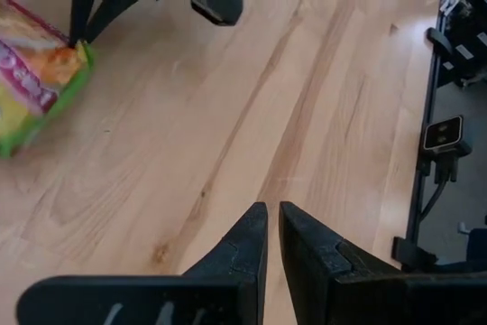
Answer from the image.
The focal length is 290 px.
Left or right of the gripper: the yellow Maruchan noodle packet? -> left
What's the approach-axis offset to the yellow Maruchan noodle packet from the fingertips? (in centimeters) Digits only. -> 8.6
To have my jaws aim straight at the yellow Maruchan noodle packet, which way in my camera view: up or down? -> up
